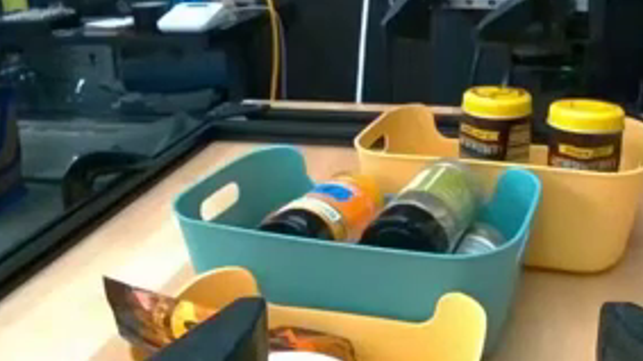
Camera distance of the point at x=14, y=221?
286.2 cm

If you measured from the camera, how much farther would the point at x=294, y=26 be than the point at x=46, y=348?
216.1 cm

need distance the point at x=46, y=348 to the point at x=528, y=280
31.7 cm

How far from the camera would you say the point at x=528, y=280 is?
50.3 cm

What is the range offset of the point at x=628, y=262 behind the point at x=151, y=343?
19.0 cm

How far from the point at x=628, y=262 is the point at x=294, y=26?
219.6 cm

